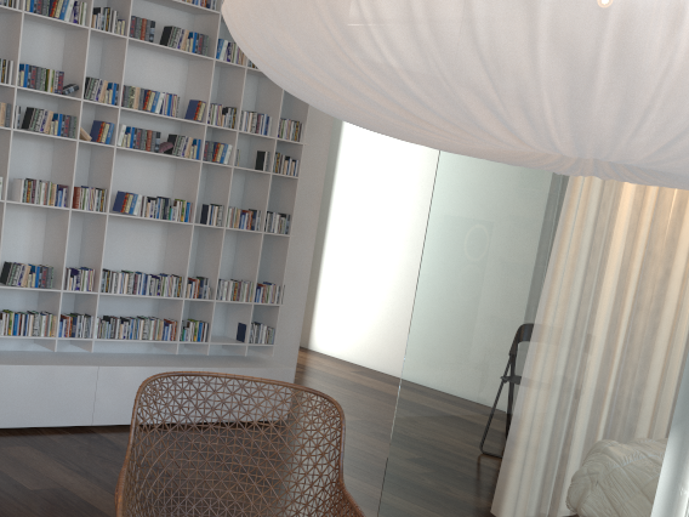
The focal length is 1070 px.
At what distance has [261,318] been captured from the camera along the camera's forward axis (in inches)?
248

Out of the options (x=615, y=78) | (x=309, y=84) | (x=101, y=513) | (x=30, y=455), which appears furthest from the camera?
(x=30, y=455)

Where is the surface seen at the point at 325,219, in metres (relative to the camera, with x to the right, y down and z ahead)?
(-0.16, -0.33, 9.41)

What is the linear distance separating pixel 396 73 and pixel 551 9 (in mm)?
301

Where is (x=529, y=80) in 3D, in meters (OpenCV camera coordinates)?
(0.26, -0.25, 1.56)

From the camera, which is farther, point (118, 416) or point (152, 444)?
point (118, 416)

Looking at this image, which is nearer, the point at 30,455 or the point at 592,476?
the point at 592,476

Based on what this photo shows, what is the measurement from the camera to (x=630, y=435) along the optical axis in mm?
3314

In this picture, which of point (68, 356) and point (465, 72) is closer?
point (465, 72)

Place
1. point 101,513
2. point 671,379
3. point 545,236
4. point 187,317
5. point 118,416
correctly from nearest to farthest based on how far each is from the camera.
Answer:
point 671,379 < point 545,236 < point 101,513 < point 118,416 < point 187,317

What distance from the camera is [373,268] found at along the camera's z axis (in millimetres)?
8934

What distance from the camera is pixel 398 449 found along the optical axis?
403 centimetres

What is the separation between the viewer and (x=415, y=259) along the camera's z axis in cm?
859

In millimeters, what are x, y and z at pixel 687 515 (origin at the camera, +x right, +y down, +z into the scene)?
(1022, 761, 3147)

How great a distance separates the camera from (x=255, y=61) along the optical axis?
2.07 m

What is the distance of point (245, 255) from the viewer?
614 centimetres

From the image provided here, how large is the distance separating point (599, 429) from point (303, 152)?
343cm

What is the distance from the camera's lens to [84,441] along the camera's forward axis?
200 inches

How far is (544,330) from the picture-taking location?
359cm

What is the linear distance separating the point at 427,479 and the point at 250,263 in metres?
2.48

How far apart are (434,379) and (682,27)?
103 inches

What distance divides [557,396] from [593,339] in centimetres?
23

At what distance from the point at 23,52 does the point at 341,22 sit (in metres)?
3.95
